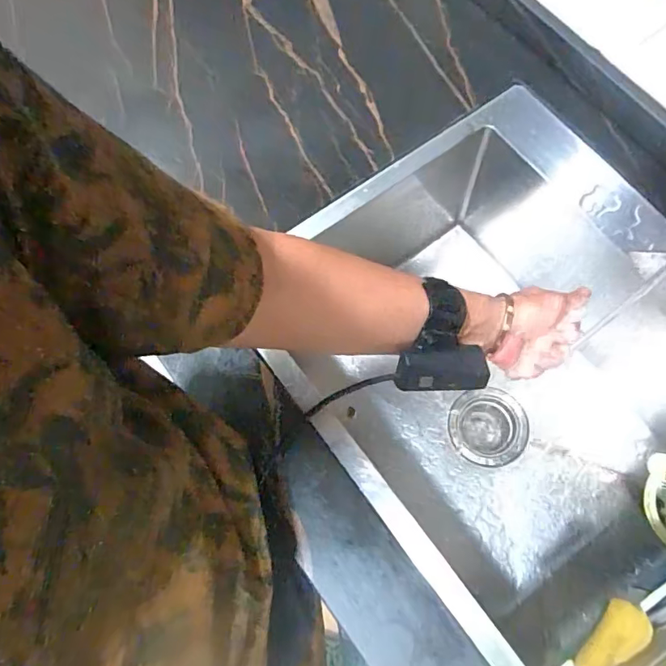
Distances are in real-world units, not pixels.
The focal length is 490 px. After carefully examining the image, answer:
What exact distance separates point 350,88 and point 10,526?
24.03 inches

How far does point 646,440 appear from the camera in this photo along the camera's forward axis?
64.4 cm

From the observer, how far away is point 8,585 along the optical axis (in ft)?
0.52

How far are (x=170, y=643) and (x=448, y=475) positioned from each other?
46.8 cm

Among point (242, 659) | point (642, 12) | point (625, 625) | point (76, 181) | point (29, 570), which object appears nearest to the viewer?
point (29, 570)

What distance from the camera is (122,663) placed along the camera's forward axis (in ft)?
0.79

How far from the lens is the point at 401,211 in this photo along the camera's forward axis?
805mm

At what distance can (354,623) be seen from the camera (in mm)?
420

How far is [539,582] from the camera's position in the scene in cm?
60.2

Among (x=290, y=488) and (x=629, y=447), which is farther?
(x=629, y=447)

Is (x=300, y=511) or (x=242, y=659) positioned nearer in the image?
(x=242, y=659)

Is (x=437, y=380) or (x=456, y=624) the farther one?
(x=456, y=624)

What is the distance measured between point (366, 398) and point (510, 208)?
35.4 centimetres

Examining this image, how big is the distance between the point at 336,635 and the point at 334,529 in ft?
2.90

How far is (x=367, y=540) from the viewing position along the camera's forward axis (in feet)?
1.44

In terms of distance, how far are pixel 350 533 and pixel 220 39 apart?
63.2cm

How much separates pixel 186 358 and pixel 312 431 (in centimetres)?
15.2

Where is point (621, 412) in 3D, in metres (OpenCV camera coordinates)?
(0.406, 0.112, 0.664)

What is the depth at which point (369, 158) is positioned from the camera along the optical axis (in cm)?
59.2

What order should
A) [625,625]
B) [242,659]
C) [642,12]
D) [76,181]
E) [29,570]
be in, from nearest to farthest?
1. [29,570]
2. [76,181]
3. [242,659]
4. [625,625]
5. [642,12]

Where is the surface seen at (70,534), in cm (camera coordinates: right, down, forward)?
(-9.2, 7.2, 17.5)

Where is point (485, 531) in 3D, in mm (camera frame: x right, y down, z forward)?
(205, 266, 631)

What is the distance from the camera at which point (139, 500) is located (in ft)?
0.73
